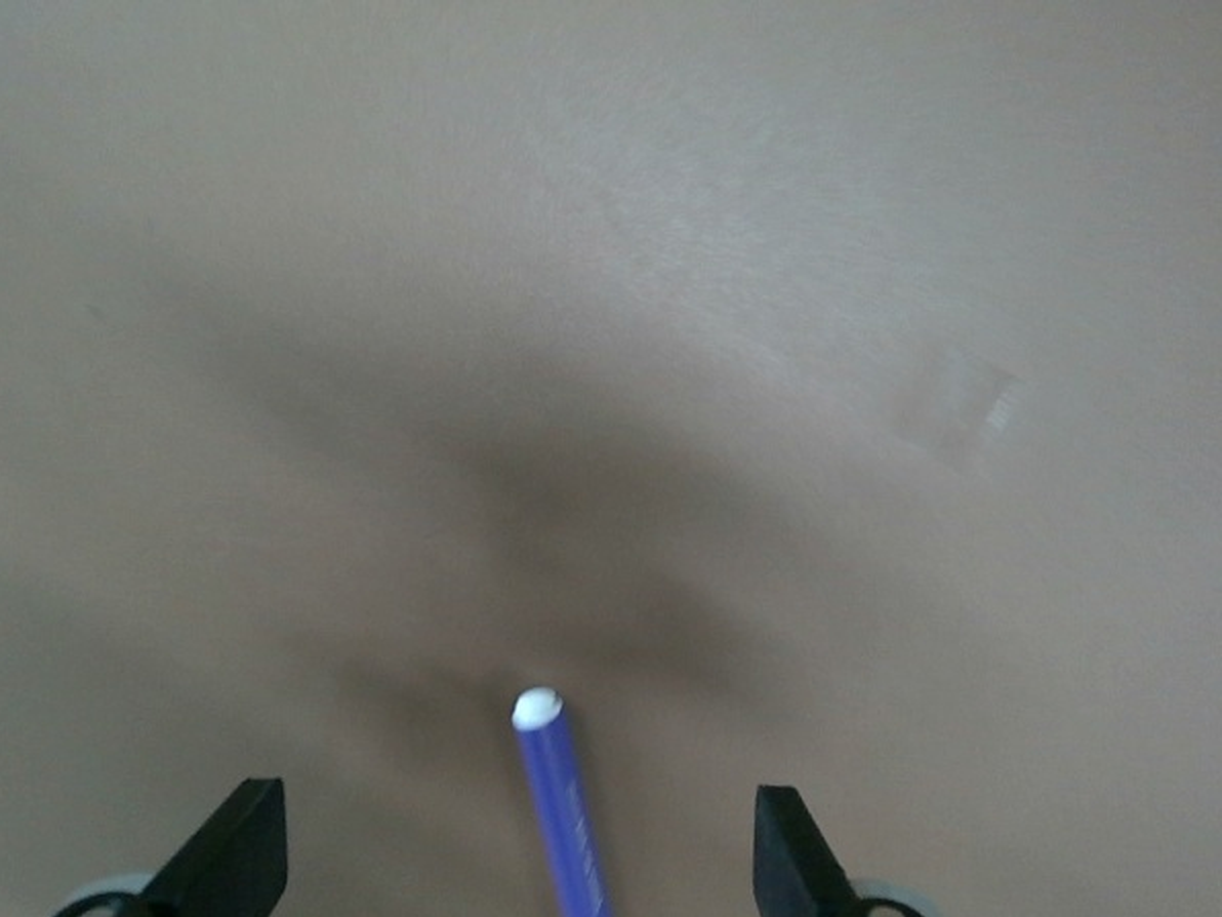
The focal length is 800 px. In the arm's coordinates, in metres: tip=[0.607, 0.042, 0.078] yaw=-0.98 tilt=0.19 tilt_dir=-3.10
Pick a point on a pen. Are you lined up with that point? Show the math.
Pen: at (568, 840)
Going straight down, the gripper lands at: (565, 635)
Error right in the image ≈ 0.001 m
Error up in the image ≈ -0.067 m
Image right, in the arm's axes = (cos(yaw), sin(yaw)) = (cos(-0.98), sin(-0.98)) = (0.557, -0.830)
Image up, in the arm's axes = (-sin(yaw), cos(yaw)) = (0.830, 0.557)
Move = error right × image right + error up × image up = 0.001 × (0.557, -0.830) + (-0.067) × (0.830, 0.557) = (-0.055, -0.038) m
Target = tip + move = (0.607, 0.042) + (-0.055, -0.038) = (0.552, 0.004) m
Length of the move = √((-0.055)² + (-0.038)²) = 0.067 m
Lined up (within 0.02 m)? 0.067 ≥ 0.02, so no
